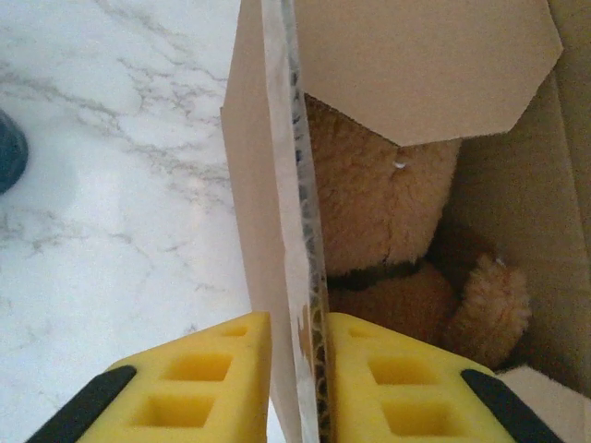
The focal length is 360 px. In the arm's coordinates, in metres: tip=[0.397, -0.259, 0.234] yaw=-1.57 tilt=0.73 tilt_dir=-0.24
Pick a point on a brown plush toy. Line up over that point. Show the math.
Brown plush toy: pixel (389, 221)
Going straight down, the gripper lands at: (244, 302)
Offset right in the image: about 0.061 m
Offset up in the image: about 0.045 m
Image right, in the arm's axes = (cos(yaw), sin(yaw)) = (cos(-1.57), sin(-1.57)) = (0.001, -1.000)
Image up, in the arm's axes = (-sin(yaw), cos(yaw)) = (1.000, 0.001)
Move = offset right * image right + offset up * image up = 0.061 * (0.001, -1.000) + 0.045 * (1.000, 0.001) = (0.045, -0.061) m
Target = tip + move = (0.397, -0.259) + (0.045, -0.061) = (0.442, -0.320) m
Length of the move = sqrt(0.045^2 + (-0.061)^2) = 0.076 m
Lined up to begin with (within 0.02 m)? 0.076 >= 0.02, so no
